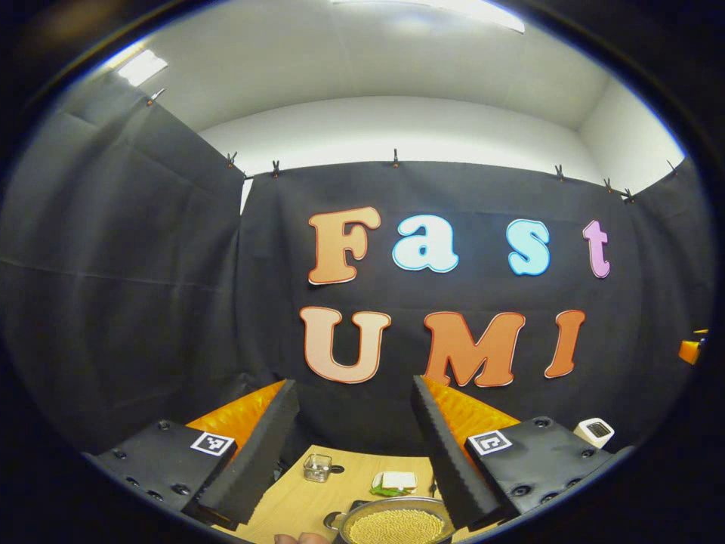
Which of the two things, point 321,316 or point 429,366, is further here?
point 321,316

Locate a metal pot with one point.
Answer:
[396, 521]

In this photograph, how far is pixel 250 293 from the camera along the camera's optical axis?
2.902ft

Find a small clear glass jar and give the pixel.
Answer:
(316, 468)

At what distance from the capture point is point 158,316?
488 millimetres

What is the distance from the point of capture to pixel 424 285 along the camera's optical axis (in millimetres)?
782

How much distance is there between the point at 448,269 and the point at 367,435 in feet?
2.489

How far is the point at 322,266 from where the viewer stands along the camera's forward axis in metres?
0.878

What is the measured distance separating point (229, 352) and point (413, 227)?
87.2cm

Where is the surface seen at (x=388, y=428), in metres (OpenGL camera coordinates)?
(0.104, -0.643, -0.706)

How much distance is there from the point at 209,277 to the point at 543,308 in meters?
1.195

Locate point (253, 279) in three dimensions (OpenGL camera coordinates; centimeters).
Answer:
(-43.8, -3.6, -90.0)

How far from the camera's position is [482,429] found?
0.071 metres

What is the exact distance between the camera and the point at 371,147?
1043 millimetres

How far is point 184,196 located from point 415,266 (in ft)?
2.697

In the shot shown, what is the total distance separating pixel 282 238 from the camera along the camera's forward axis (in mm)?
938

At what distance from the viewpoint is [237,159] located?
1.065 m

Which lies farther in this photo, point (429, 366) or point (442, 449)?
point (429, 366)

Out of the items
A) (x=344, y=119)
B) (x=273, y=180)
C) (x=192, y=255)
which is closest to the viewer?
(x=192, y=255)
